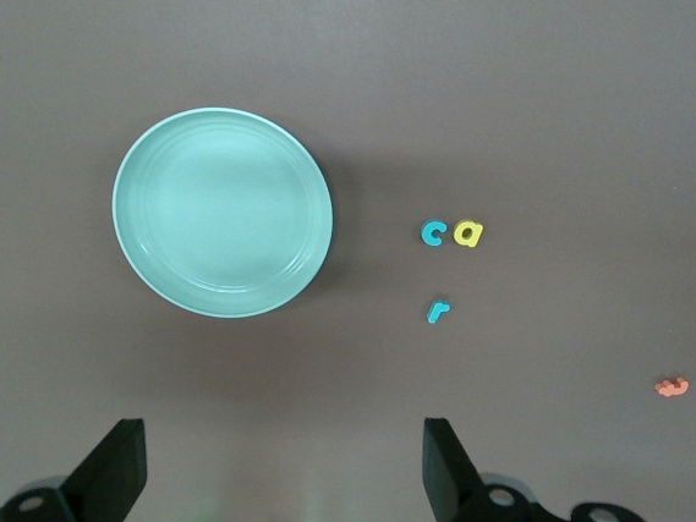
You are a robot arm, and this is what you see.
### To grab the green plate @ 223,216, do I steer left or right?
Left, no doubt.

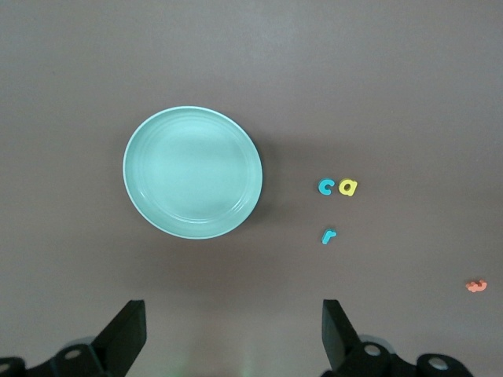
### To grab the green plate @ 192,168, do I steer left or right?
Left, no doubt.

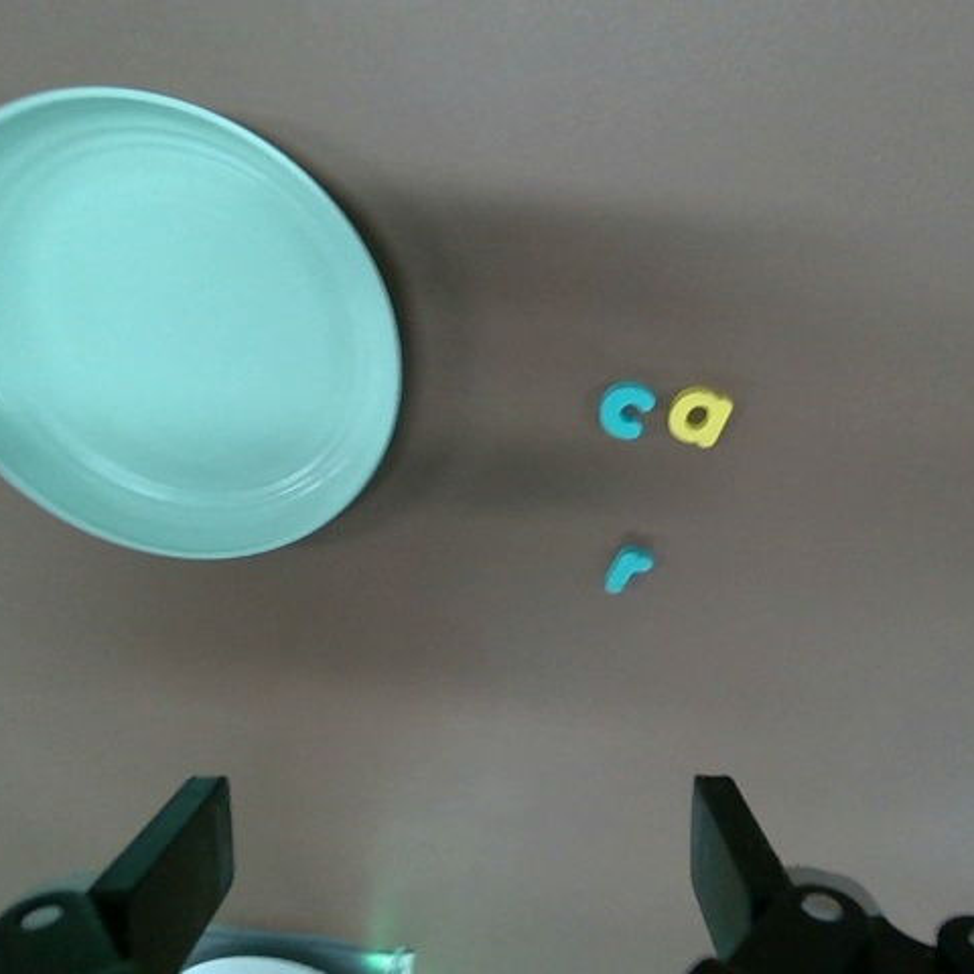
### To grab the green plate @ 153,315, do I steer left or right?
Left, no doubt.

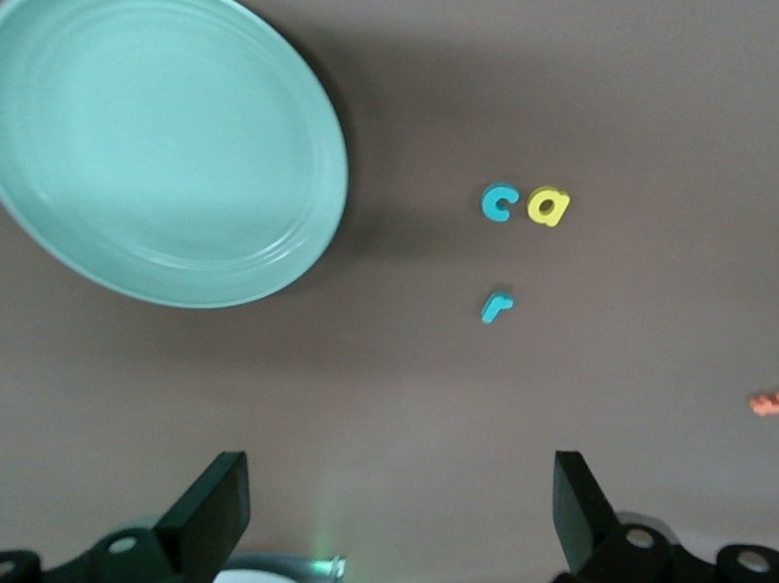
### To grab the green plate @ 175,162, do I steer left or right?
Left, no doubt.

